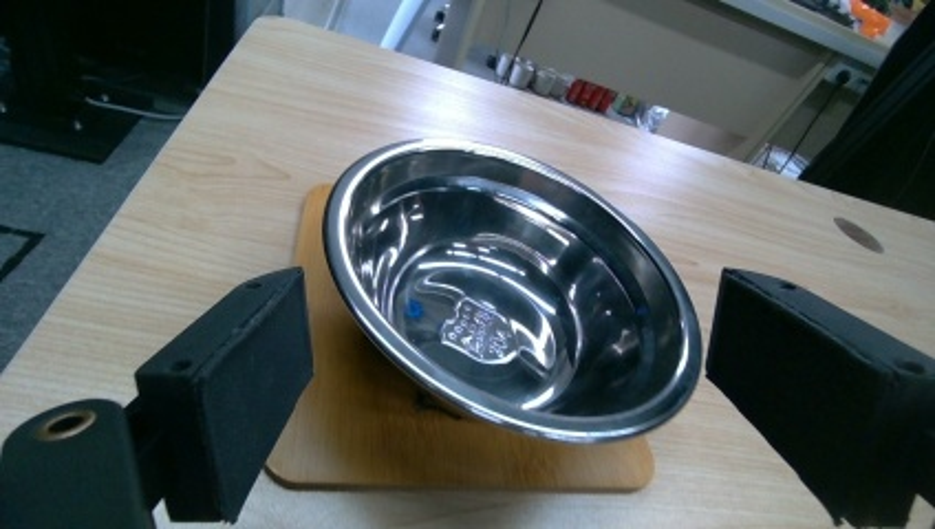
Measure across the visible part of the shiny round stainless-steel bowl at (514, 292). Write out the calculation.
True span: about 12.7 cm
Edges: (330, 200), (695, 382)
Span in the image = sqrt((695 - 330)^2 + (382 - 200)^2) = 408 px
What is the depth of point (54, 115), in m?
1.09
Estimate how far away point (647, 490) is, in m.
0.17
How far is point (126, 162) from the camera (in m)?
1.10
